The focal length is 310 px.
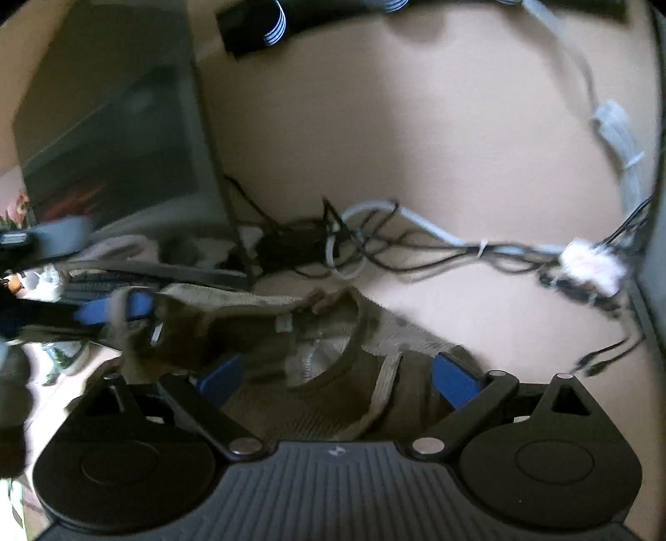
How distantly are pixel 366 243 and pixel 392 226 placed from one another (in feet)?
0.14

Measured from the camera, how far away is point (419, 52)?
25.1 cm

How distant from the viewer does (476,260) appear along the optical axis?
0.33 metres

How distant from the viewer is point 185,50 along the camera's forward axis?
0.498ft

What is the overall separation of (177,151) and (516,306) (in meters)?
0.33

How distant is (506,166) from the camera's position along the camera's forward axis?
28.5 cm

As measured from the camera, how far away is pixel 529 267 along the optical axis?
294mm

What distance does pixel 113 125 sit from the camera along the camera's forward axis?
20.8 cm

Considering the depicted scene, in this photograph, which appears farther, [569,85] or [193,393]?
[569,85]

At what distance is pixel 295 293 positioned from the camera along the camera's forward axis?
1.201 feet

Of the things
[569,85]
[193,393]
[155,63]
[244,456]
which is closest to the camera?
[244,456]

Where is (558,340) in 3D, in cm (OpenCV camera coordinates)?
(20.0, 5.9, 21.9)

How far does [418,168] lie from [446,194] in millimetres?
44

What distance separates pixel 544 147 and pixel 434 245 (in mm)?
177

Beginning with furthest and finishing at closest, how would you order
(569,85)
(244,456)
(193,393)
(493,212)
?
(493,212) → (569,85) → (193,393) → (244,456)

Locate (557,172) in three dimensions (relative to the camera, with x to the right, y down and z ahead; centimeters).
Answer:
(24.1, -11.2, 25.8)

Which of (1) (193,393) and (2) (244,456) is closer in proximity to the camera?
(2) (244,456)

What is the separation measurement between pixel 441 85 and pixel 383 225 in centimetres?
18.0

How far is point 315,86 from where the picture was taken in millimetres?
316

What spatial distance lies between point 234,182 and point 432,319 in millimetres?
335

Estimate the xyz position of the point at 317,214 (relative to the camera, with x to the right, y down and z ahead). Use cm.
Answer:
(-2.4, -8.3, 41.7)

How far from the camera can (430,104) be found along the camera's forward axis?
0.28 m
